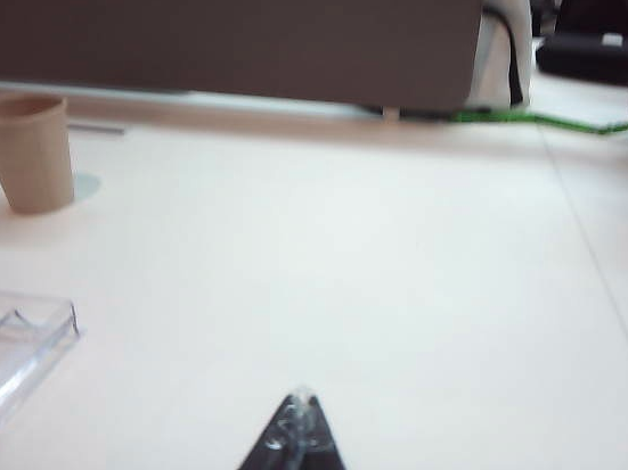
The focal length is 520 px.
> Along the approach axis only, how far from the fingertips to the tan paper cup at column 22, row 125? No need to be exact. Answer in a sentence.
Moving straight along its axis, the tool tip reaches the level of the tan paper cup at column 22, row 125 after 33 cm.
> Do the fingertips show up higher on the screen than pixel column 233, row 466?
Yes.
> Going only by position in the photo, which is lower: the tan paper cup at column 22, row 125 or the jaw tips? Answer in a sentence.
The jaw tips are lower in the photo.
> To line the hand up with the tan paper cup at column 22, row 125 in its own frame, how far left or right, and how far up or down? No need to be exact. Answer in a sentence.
To center the tan paper cup at column 22, row 125 on the tool axis, the gripper moves 27 cm left and 9 cm down.
